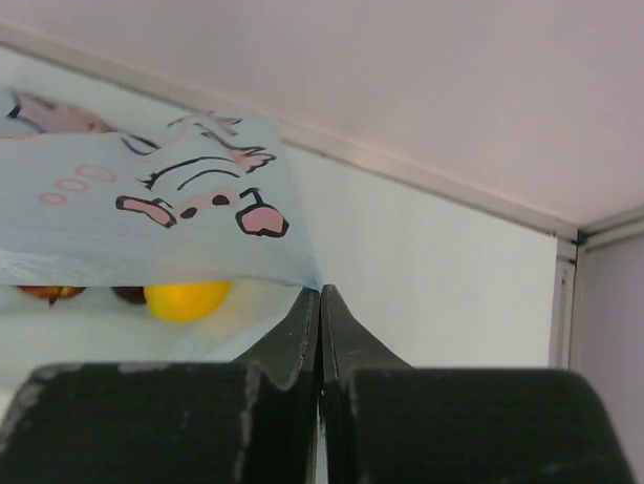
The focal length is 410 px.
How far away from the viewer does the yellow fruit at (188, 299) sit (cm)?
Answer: 35.3
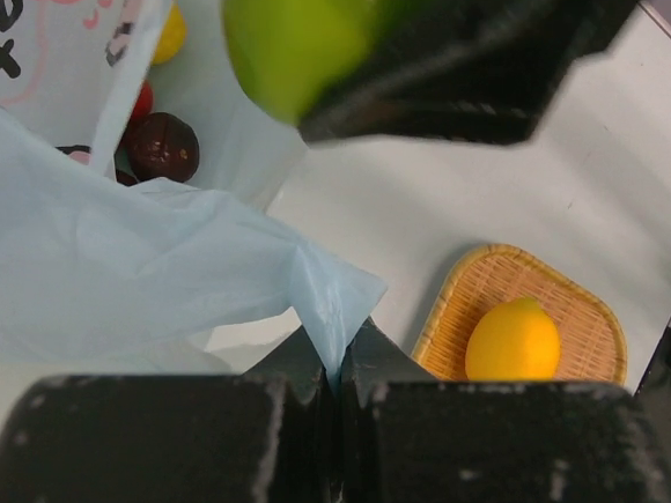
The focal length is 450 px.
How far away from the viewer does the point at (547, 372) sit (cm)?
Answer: 33.0
